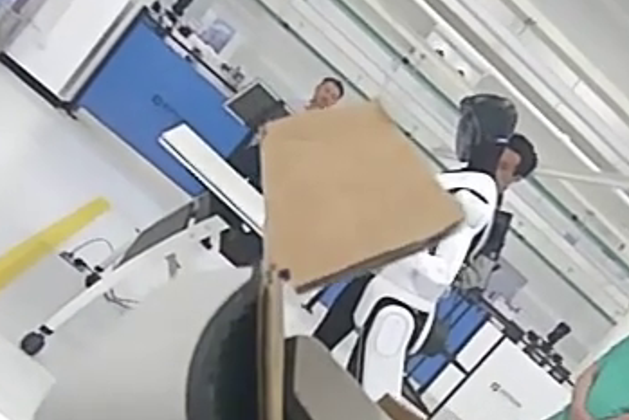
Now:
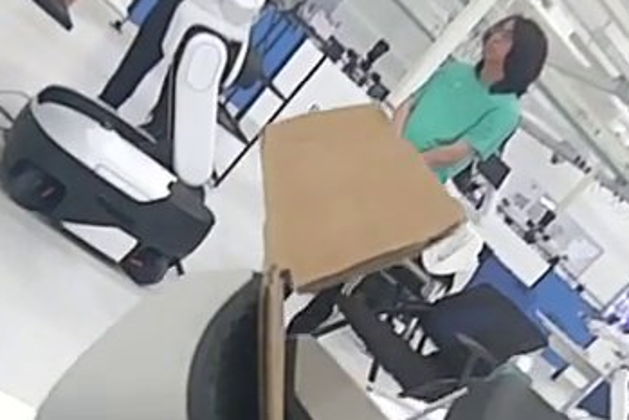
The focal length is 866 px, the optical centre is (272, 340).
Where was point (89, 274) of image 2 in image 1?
out of view
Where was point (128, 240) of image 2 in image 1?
out of view
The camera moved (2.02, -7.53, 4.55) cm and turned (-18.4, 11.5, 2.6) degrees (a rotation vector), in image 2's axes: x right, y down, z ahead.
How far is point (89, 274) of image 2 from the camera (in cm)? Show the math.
Same point in image 1: out of view, so can't triangulate
Depth ≈ 265.2 cm
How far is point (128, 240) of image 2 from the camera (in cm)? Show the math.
Same point in image 1: out of view, so can't triangulate
Depth ≈ 275.7 cm
